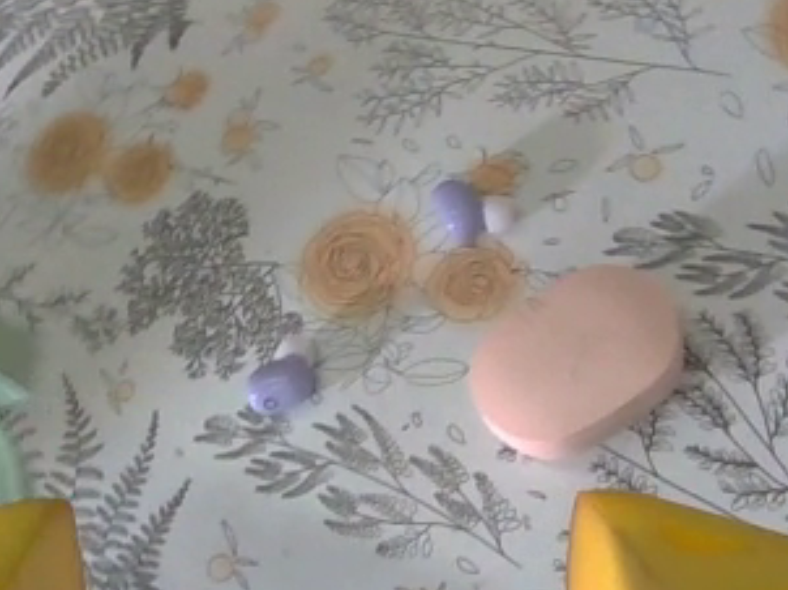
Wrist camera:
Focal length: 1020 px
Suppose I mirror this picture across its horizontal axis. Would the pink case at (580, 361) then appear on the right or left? Right
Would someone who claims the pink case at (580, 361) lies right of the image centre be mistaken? No
